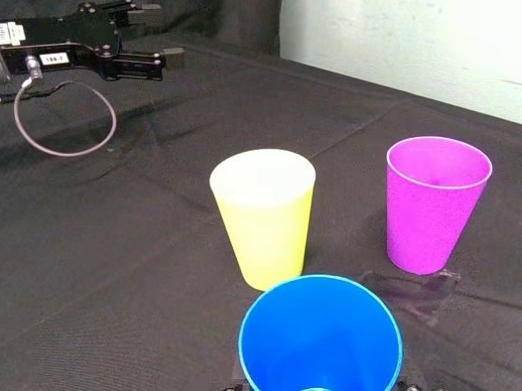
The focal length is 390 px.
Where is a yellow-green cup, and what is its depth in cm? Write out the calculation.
Pixel: (263, 186)
Opposite edges: (227, 230), (310, 201)
Apparent size = sqrt((310 - 227)^2 + (230 - 201)^2) = 88 px
Actual size: about 5.4 cm
Distance from the camera = focal length * actual size / apparent size = 390 * 5.4 / 88 = 23.9 cm
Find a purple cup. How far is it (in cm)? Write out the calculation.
Pixel: (438, 174)
Opposite edges: (439, 137), (439, 269)
Apparent size = 269 - 137 = 132 px
Actual size: about 9.2 cm
Distance from the camera = focal length * actual size / apparent size = 390 * 9.2 / 132 = 27.2 cm
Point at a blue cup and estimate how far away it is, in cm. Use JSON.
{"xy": [321, 346], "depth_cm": 18.5}
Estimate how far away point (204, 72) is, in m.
0.623
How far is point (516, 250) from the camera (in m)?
0.298
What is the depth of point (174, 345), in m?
0.246
